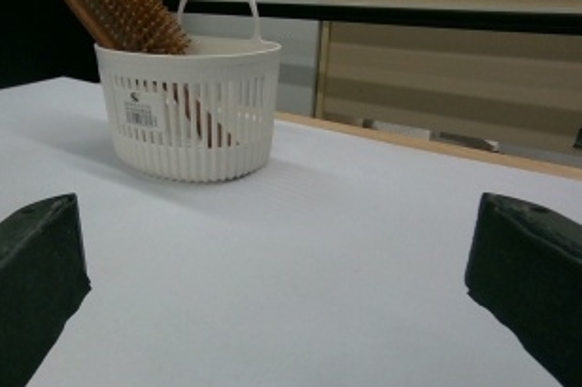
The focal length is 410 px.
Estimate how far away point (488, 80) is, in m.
1.233
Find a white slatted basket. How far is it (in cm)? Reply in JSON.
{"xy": [193, 127], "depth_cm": 31.0}
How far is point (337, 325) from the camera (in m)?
0.200
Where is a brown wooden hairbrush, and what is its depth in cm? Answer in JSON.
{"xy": [118, 4], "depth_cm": 35.5}
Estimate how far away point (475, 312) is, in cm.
20.9
